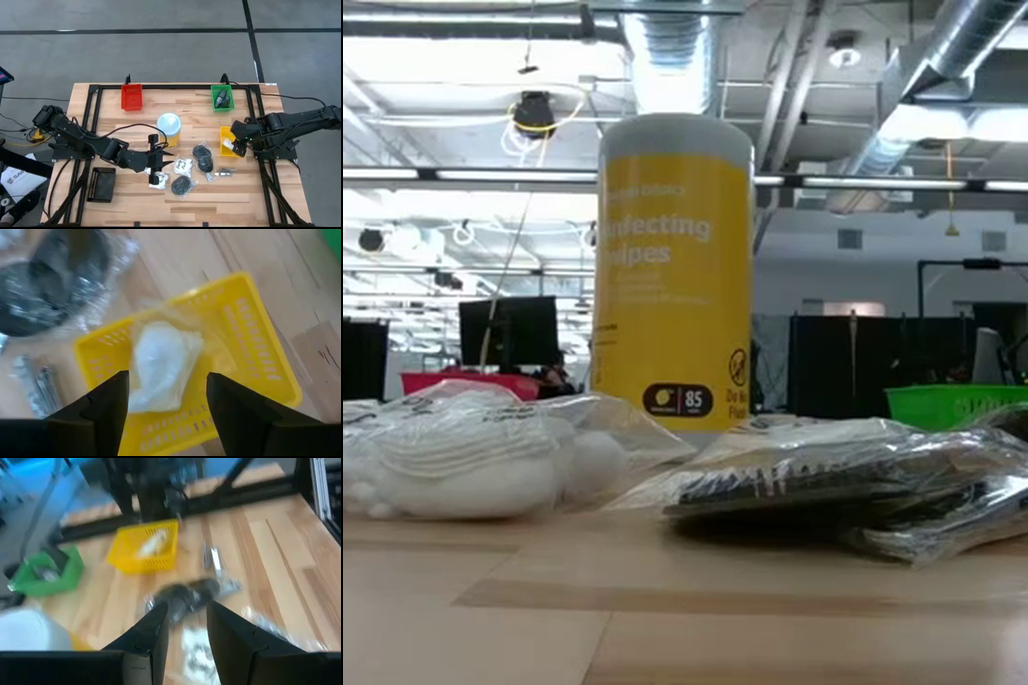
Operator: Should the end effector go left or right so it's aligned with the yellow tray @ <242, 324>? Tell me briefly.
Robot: From what I can see, right.
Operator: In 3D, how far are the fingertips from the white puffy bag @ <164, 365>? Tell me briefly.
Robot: 4.8 centimetres in a straight line.
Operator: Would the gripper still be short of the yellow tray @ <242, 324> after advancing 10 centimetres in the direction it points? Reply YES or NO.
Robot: NO
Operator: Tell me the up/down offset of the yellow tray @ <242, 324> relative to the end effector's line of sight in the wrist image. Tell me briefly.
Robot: Around 0.8 centimetres up, I think.
